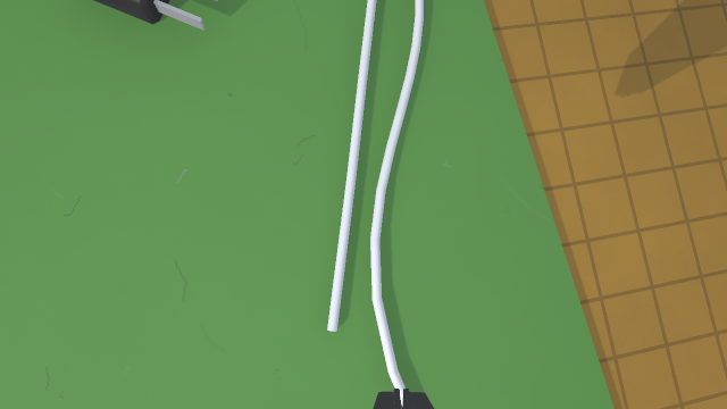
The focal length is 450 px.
Prompt: Can you see whether the surface at <499, 201> or the surface at <90, 368> is farther from the camera?
Response: surface at <499, 201>

Prompt: Tell me which of the surface at <544, 0> and the surface at <200, 269> sits nearer to the lens.
Response: surface at <200, 269>

Prompt: Would you say the surface at <306, 163> sits under 5.2 in away from the camera? True or false?
Response: false

Prompt: Depth estimate for the surface at <302, 178>, please. Measure in inches.
Response: 7

